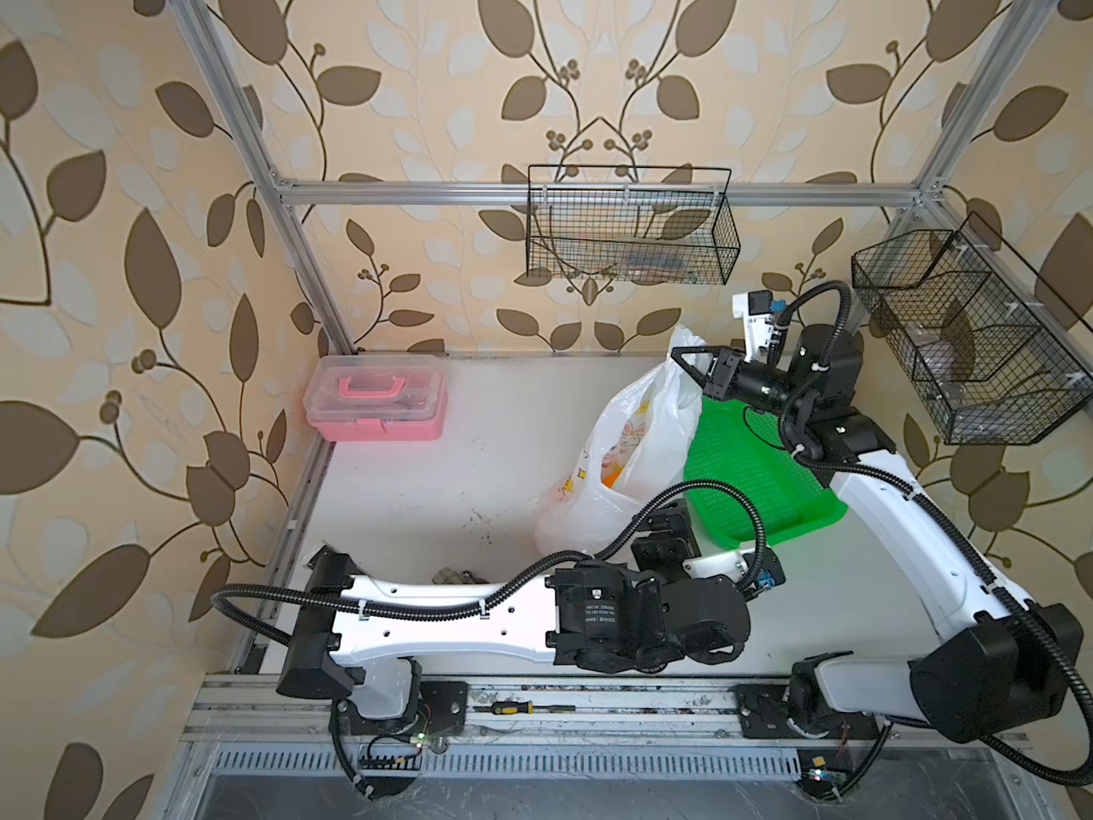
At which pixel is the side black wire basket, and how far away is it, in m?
(994, 354), 0.746 m
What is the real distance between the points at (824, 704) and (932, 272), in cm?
72.9
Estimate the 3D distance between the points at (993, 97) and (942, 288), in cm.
29.7
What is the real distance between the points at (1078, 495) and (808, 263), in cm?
60.8
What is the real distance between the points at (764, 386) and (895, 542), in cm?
22.2
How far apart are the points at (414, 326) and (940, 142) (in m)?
1.100
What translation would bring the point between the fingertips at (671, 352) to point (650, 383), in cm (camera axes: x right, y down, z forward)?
-2.7, 4.2, 1.5
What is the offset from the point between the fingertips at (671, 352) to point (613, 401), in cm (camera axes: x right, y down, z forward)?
-8.1, 6.9, 2.1
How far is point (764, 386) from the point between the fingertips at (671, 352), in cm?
13.9
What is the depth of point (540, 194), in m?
0.923
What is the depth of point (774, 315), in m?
0.638
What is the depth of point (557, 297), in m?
1.143
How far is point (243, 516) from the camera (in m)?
0.869
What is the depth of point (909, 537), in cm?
46.9
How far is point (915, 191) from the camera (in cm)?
92.9
